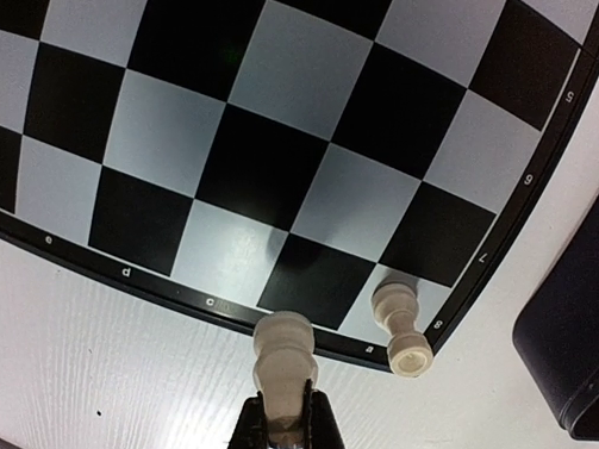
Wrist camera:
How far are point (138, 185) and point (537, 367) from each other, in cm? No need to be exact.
17 cm
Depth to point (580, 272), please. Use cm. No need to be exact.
14 cm
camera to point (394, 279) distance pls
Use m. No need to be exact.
0.14 m
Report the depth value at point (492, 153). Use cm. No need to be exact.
12 cm
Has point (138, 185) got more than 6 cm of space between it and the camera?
Yes
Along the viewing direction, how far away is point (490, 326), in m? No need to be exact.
0.17 m
